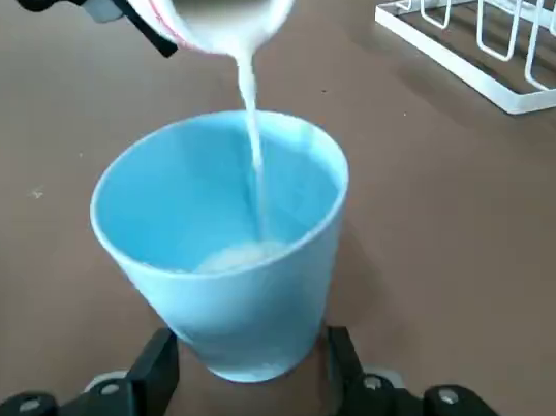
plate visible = no
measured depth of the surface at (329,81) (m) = 0.34
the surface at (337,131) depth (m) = 0.28
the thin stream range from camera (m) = 0.14
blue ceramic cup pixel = (222,245)
